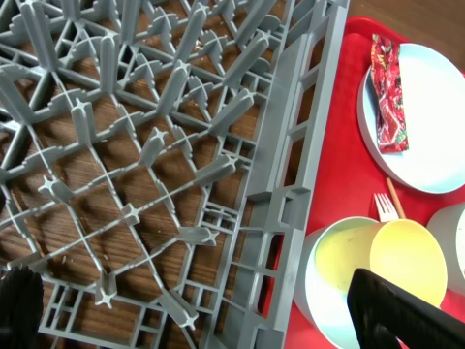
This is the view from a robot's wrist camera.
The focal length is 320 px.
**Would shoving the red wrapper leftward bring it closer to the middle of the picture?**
yes

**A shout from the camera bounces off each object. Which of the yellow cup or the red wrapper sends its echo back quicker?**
the yellow cup

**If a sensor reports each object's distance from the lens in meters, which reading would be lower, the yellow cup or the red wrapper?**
the yellow cup

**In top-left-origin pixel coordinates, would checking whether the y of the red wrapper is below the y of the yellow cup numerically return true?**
yes

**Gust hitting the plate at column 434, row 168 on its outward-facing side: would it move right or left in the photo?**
left

